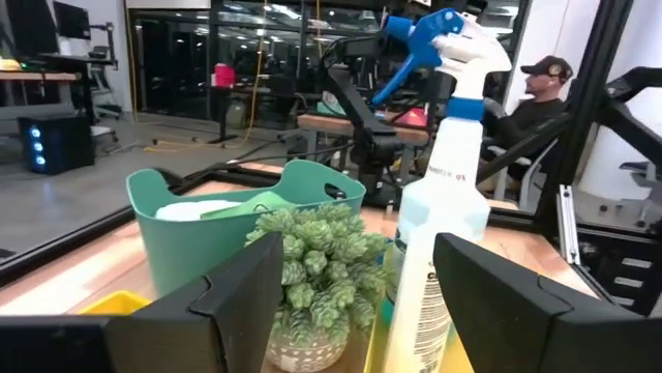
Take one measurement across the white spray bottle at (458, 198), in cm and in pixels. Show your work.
Real span ~ 8.0 cm
Endpoints: (405, 188), (488, 204)
Span in pixels = sqrt((488 - 405)**2 + (204 - 188)**2) = 85 px
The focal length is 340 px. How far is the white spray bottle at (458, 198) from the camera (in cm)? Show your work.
Distance from the camera = focal length * real span / span in pixels = 340 * 8.0 / 85 = 32.0 cm
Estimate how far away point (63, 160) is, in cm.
297.1
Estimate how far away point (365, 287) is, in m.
0.273
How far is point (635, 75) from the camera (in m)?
0.700
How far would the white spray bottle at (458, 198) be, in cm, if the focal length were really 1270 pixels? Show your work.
Distance from the camera = focal length * real span / span in pixels = 1270 * 8.0 / 85 = 119.5 cm
